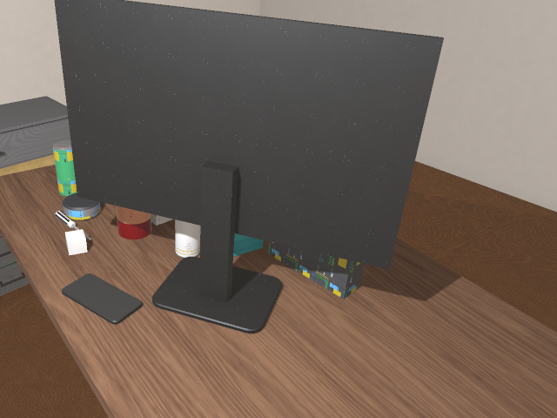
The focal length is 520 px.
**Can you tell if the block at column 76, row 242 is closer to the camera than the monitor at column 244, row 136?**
No.

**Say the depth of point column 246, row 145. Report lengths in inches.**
33.2

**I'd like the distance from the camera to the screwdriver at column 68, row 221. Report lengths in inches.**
45.5

